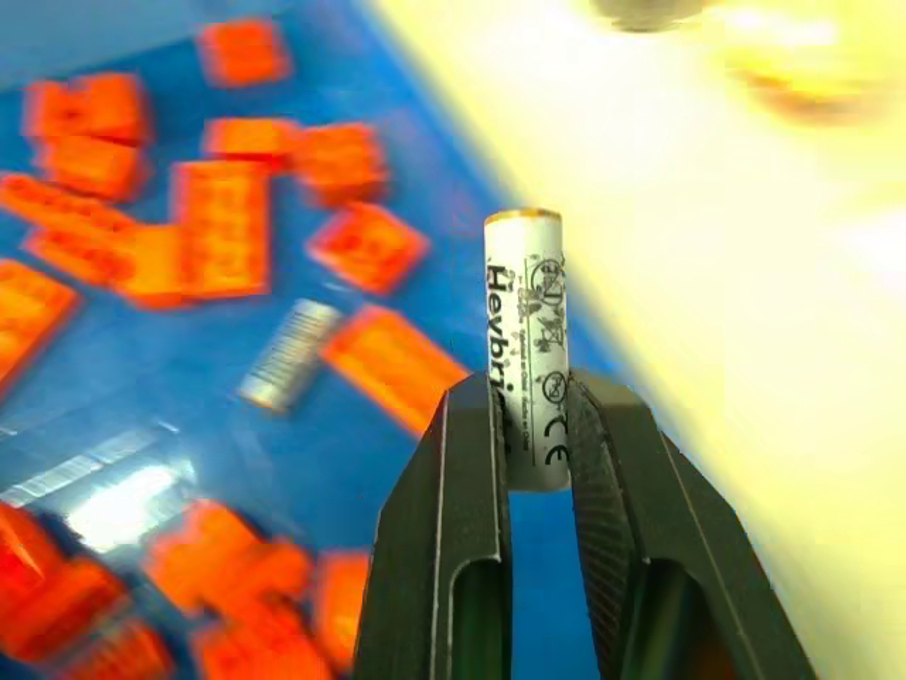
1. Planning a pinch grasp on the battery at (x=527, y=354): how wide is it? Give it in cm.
1.3
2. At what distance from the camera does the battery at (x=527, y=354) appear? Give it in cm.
9.2
